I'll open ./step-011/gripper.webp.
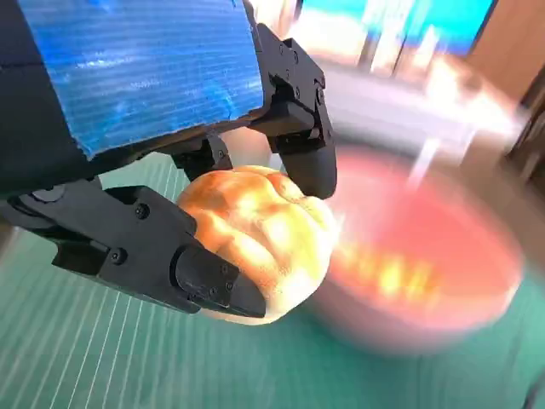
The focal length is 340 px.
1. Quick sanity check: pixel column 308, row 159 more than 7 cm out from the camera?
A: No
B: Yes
B: Yes
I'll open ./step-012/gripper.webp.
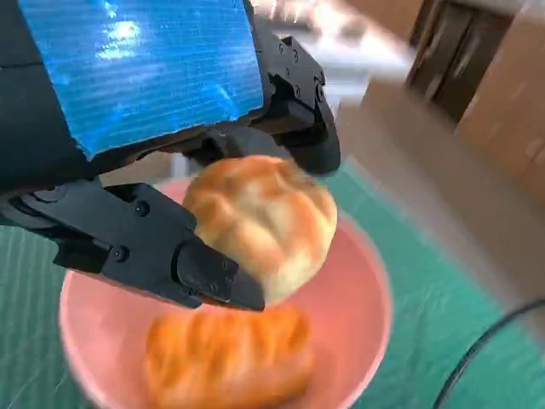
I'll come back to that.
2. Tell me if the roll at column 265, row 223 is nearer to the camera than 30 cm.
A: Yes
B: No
A: Yes
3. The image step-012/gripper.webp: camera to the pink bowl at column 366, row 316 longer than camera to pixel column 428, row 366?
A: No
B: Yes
A: No
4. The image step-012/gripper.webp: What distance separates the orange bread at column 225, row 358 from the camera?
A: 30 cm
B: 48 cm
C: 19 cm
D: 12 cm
C: 19 cm
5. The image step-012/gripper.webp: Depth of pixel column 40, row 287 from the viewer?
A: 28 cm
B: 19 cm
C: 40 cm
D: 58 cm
A: 28 cm
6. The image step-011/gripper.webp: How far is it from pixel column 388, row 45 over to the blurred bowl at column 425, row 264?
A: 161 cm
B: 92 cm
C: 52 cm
B: 92 cm
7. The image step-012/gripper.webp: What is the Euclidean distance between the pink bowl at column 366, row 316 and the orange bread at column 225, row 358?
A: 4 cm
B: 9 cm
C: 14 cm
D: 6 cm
B: 9 cm
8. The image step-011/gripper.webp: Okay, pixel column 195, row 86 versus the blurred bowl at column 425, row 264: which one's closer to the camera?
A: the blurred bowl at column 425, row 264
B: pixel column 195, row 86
B: pixel column 195, row 86
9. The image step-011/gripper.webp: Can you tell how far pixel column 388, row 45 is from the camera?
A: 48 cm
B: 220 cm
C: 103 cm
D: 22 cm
C: 103 cm
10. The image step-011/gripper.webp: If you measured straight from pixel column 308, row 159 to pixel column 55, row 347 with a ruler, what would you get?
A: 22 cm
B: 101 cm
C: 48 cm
A: 22 cm
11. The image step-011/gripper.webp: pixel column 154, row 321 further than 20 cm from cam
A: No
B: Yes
B: Yes
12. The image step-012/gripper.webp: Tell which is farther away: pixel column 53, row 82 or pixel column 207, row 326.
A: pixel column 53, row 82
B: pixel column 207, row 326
B: pixel column 207, row 326
